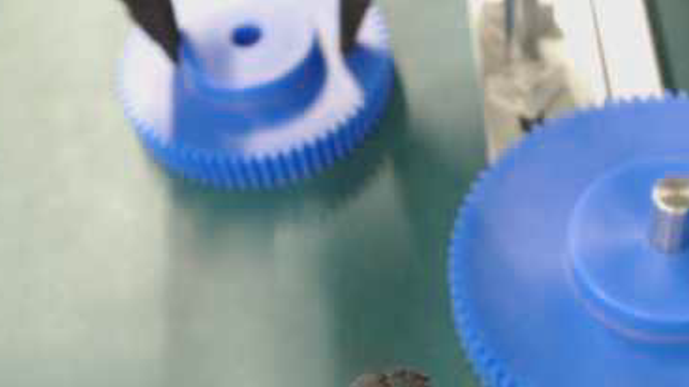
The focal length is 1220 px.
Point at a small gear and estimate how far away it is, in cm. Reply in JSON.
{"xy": [263, 104], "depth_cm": 42.0}
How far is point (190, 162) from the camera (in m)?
0.422
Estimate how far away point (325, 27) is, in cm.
44.2
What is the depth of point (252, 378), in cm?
38.9
